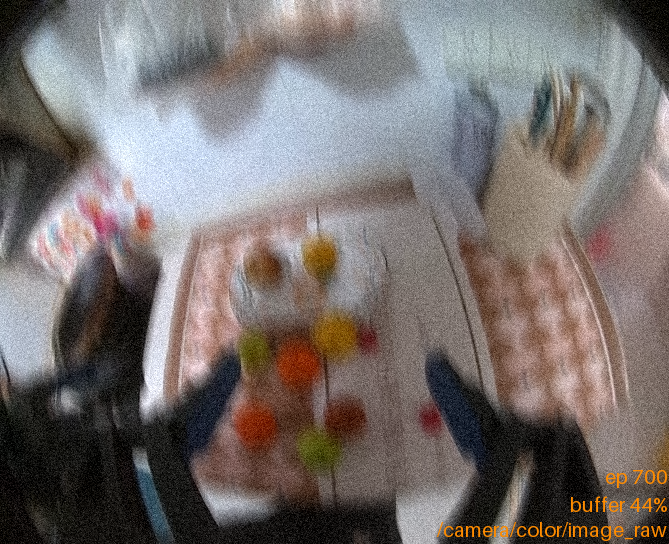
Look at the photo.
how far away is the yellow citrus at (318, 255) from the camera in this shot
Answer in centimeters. 40.5 centimeters
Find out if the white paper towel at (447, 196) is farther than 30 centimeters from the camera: yes
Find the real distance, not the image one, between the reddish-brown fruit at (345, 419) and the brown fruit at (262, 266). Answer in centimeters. 26.4 centimeters
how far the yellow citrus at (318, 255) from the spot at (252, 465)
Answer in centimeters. 35.5 centimeters
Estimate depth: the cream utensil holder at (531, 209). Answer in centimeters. 28.2 centimeters
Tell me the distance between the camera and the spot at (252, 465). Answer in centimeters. 31.9 centimeters
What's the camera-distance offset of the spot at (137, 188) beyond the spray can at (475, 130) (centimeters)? 12.1 centimeters
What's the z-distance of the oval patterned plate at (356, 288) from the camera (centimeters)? 41.7 centimeters
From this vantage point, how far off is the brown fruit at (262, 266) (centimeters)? 41.2 centimeters
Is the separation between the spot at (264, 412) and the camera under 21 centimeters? no
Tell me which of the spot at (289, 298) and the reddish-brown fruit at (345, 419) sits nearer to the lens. the reddish-brown fruit at (345, 419)
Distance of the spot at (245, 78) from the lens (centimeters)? 29.3 centimeters
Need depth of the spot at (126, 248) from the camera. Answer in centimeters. 59.7 centimeters
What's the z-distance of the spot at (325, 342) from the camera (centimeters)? 33.8 centimeters
